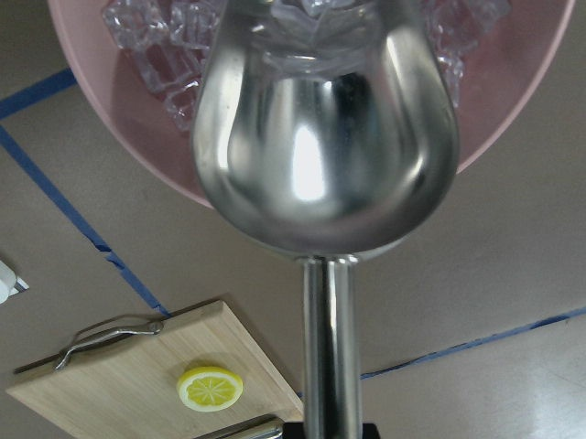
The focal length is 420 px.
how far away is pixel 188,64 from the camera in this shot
0.207 metres
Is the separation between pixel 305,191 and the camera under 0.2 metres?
yes
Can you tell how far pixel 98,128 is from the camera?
0.281 metres
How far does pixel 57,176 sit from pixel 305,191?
0.253 metres
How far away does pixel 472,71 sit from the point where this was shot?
0.210 metres
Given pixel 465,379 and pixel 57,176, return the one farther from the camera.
pixel 465,379
